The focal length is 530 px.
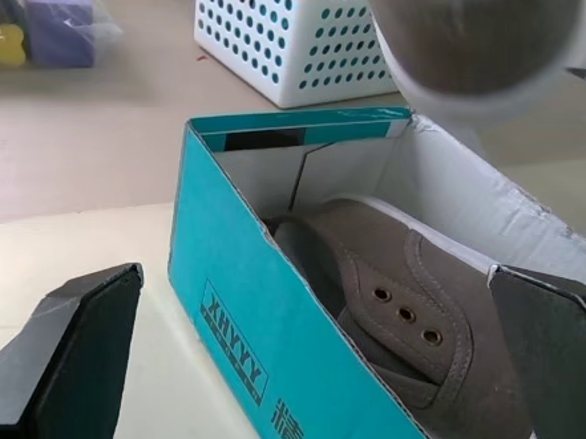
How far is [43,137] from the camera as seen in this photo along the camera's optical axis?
0.341m

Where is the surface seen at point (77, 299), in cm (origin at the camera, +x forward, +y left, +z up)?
(7.7, 3.2, -1.2)

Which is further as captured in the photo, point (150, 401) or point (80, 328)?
point (150, 401)

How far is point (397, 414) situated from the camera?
12.7cm

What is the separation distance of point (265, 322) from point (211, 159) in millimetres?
60

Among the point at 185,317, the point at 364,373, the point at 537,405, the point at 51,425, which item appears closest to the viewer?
the point at 51,425

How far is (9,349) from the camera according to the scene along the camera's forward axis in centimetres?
6.7

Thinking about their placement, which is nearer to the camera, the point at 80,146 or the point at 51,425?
the point at 51,425

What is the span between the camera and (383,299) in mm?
207

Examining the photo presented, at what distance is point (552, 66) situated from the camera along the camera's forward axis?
0.175m

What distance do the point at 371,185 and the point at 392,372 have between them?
125 millimetres

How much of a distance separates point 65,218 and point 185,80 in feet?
0.696

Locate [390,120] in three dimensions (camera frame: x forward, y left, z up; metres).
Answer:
(0.267, -0.048, 0.049)

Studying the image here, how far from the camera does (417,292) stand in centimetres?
20.7

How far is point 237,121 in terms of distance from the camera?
8.59 inches

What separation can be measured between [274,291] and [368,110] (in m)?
0.128

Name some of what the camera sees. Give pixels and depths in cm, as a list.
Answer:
- white lattice basket (287, 17): 40.5 cm

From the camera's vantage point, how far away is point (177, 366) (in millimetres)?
220
